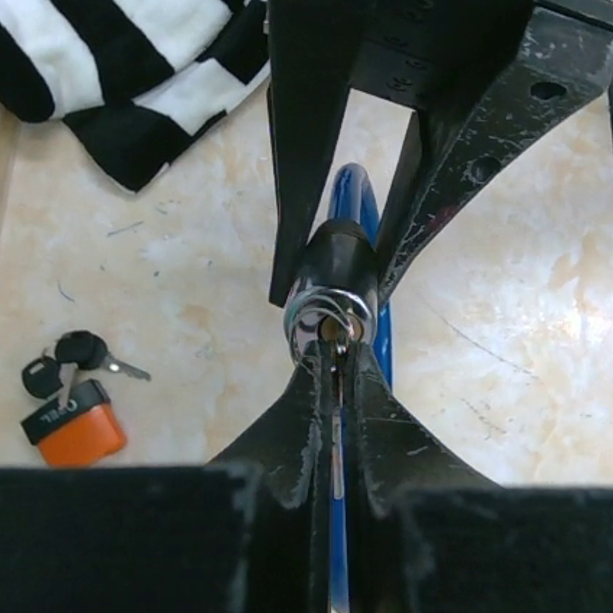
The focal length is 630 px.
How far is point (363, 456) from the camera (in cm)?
8.3
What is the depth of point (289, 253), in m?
0.193
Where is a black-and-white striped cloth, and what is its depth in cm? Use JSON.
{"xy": [103, 22], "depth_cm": 42.8}
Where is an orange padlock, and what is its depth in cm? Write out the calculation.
Position in the image: (73, 431)
Opposite edges: (38, 446), (112, 410)
Size in the image = sqrt((112 - 38)^2 + (446 - 410)^2) = 82 px
Physical size ≈ 4.3 cm
Depth = focal length * physical size / size in the image = 630 * 4.3 / 82 = 33.0 cm
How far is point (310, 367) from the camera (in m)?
0.123
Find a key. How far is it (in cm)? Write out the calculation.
Position in the image: (81, 350)
Opposite edges: (59, 341), (144, 370)
Size in the image = sqrt((144 - 59)^2 + (370 - 341)^2) = 90 px
Physical size ≈ 5.1 cm
Depth = focal length * physical size / size in the image = 630 * 5.1 / 90 = 35.7 cm
